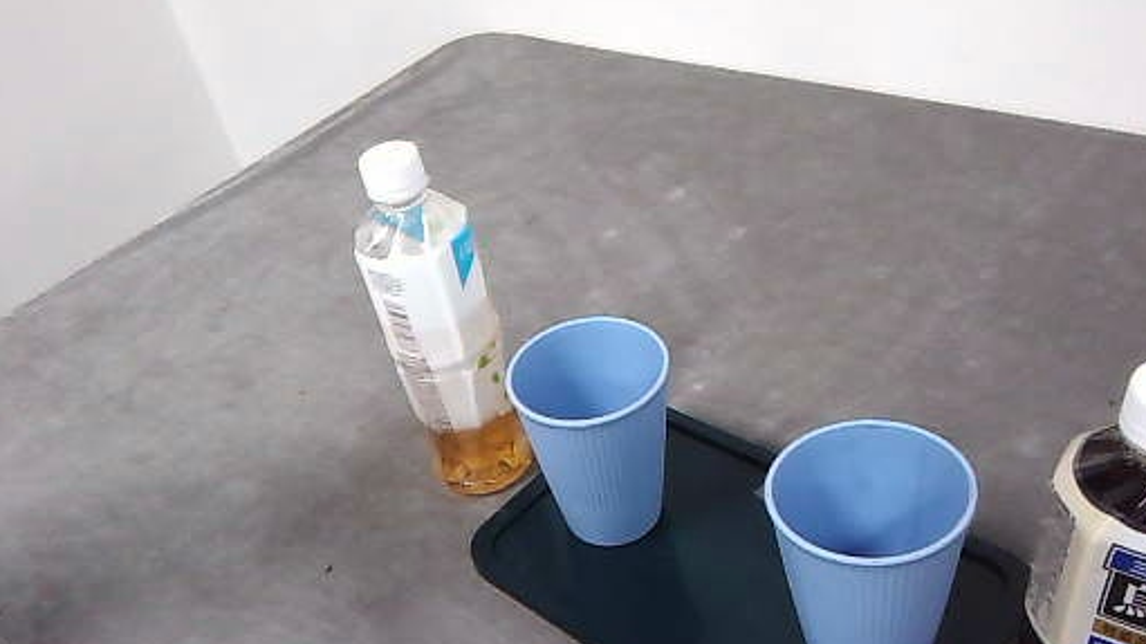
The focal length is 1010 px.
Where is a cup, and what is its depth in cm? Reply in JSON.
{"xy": [869, 497], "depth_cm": 46.5}
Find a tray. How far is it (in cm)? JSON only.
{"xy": [689, 609], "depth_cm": 52.0}
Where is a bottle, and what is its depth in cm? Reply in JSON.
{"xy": [1138, 575], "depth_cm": 31.5}
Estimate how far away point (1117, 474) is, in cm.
31.6
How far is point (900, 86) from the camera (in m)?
0.84
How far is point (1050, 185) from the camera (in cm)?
71.8
